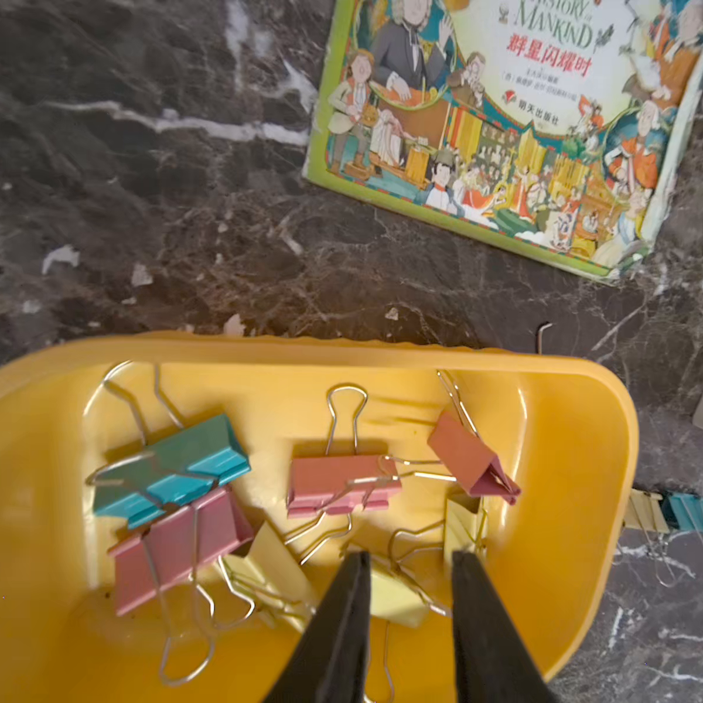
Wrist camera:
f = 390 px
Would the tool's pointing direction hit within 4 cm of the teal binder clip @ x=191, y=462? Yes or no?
no

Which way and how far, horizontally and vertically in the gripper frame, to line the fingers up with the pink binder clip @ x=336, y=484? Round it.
To center the pink binder clip @ x=336, y=484 on the tool axis, the gripper moves 3 cm to the left and 4 cm down.

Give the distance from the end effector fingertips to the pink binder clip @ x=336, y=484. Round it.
The fingertips are 9 cm from the pink binder clip @ x=336, y=484.

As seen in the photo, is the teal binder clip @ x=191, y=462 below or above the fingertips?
In the photo, the teal binder clip @ x=191, y=462 is above the fingertips.

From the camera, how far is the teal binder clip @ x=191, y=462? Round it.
Estimated at 15 cm.

